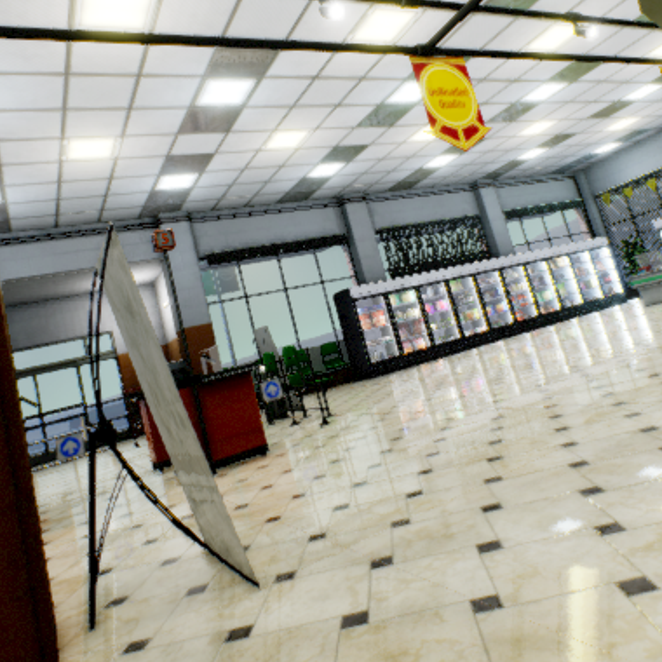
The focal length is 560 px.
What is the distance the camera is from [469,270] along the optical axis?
1565 centimetres

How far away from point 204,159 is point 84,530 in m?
7.44

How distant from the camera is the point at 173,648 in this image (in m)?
2.17

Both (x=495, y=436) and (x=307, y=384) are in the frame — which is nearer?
(x=495, y=436)

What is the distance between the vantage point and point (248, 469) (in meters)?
5.56

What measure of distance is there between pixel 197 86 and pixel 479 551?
7.31 metres

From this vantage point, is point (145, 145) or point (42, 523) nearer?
point (42, 523)

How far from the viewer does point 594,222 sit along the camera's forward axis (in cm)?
1996

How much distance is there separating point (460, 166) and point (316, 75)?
8.32 metres

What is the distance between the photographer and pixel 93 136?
328 inches

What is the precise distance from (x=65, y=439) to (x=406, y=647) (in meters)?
4.95

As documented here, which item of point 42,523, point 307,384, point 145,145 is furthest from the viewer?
point 145,145

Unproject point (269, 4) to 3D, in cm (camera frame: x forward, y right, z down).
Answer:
(616, -74, -388)

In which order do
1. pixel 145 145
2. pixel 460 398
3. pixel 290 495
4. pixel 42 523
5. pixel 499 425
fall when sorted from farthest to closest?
pixel 145 145
pixel 460 398
pixel 42 523
pixel 499 425
pixel 290 495

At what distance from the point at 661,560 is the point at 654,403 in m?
2.35

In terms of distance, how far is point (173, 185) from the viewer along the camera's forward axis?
37.0ft

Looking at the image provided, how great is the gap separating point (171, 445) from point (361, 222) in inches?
511

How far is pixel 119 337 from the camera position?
49.9 ft

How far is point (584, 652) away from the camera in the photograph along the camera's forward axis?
152 centimetres

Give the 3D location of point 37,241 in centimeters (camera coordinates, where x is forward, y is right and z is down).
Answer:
(1179, -633, -198)

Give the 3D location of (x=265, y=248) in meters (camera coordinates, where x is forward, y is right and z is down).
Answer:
(14.22, -1.70, -2.20)

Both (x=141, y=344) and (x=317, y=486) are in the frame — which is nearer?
(x=141, y=344)

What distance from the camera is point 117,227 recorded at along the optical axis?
41.2 feet
